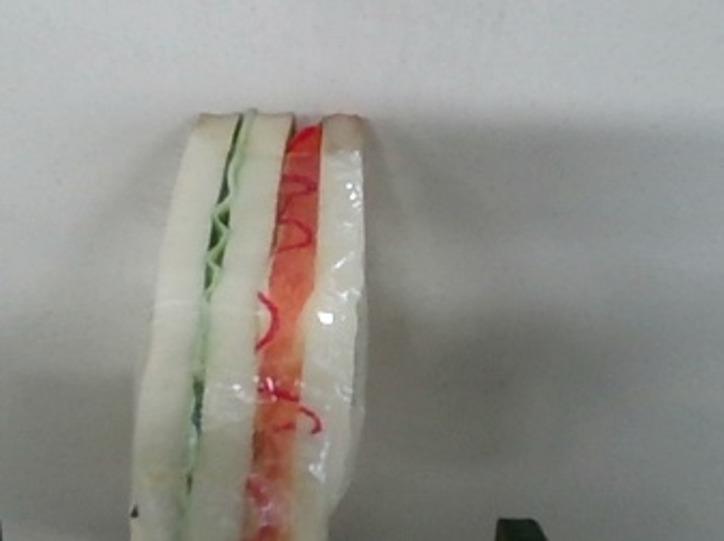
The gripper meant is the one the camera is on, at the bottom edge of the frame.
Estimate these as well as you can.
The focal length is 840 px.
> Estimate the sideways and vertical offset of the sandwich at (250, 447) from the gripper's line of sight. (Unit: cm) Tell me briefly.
Correction is 0.2 centimetres to the left and 1.0 centimetres up.
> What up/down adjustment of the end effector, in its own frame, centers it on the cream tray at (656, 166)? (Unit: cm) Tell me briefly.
Offset is 6.7 centimetres up.
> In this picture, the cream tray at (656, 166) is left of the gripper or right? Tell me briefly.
Right, I think.
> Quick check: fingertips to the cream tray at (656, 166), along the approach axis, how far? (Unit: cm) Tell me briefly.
8.5 centimetres more.
